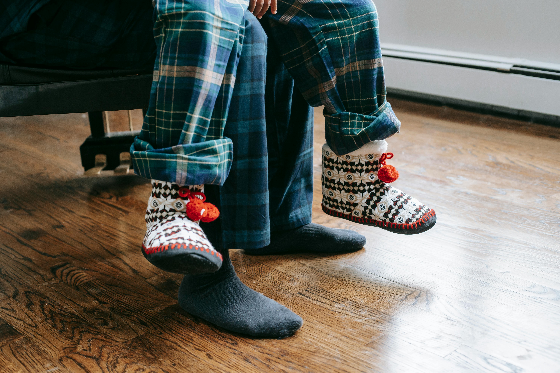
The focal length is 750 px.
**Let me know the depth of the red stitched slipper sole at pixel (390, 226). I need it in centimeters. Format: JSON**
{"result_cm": 130.8}

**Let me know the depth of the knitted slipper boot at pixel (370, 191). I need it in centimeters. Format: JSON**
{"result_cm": 131.7}

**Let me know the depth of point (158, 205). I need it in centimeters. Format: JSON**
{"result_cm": 112.6}

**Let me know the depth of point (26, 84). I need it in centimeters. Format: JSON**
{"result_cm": 128.1}

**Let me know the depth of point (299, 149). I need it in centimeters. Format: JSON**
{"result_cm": 136.1}

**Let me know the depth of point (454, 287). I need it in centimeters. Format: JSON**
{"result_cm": 127.6}

